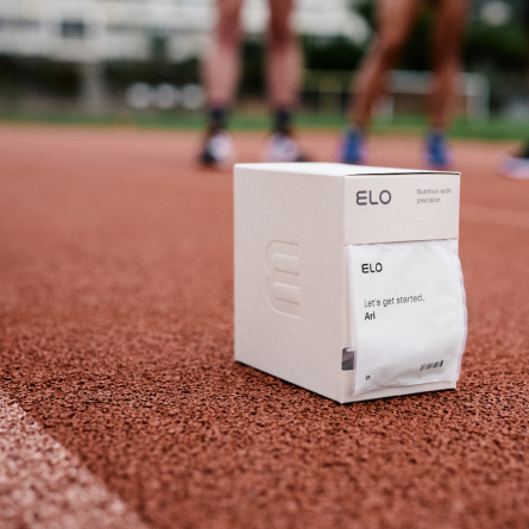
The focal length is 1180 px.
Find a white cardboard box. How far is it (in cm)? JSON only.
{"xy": [315, 260], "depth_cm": 99.1}
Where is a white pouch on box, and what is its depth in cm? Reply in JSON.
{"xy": [405, 313], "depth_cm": 99.5}
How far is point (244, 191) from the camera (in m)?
1.081
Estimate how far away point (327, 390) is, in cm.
99.1
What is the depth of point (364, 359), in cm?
96.8
